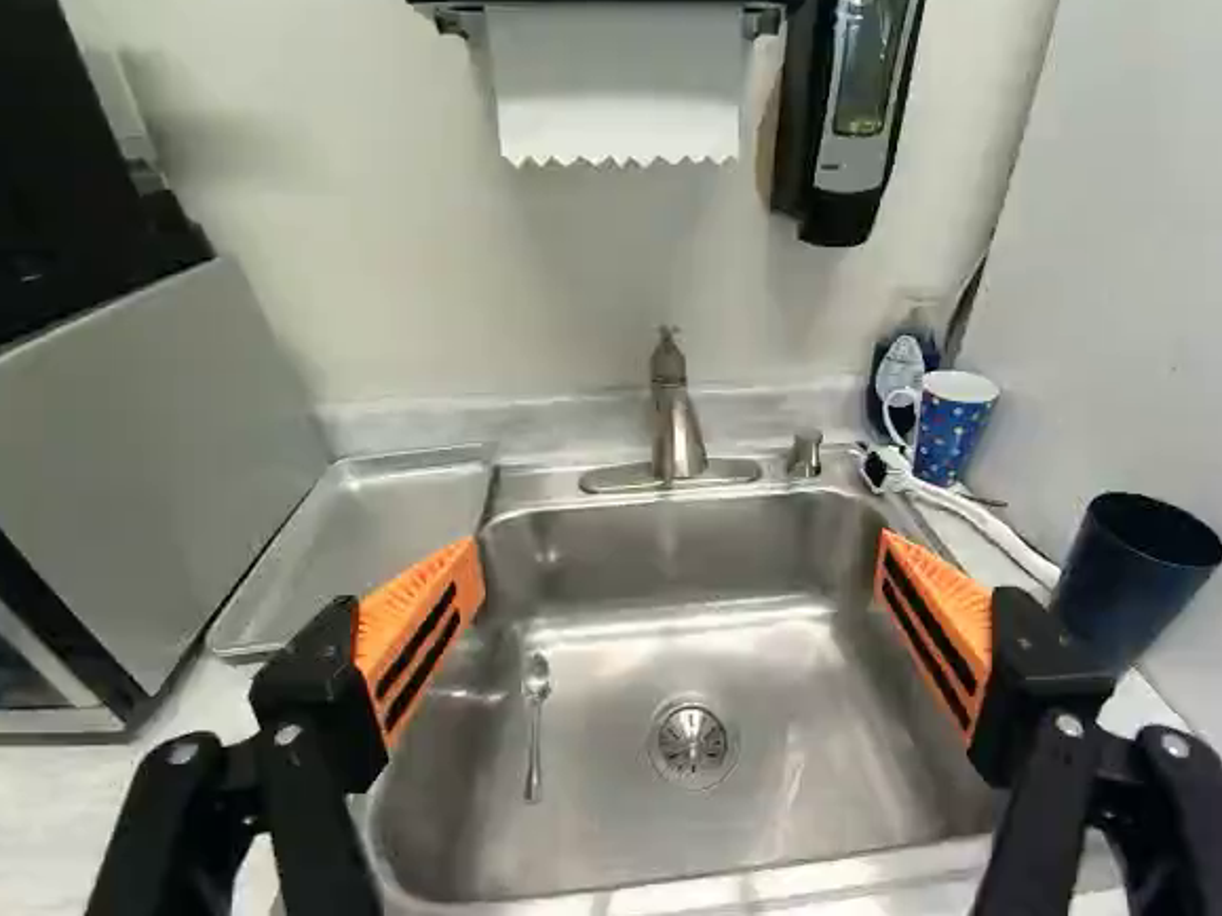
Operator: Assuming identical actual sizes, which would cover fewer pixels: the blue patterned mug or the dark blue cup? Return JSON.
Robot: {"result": "the blue patterned mug"}
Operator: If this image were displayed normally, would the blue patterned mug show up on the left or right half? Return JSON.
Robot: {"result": "right"}
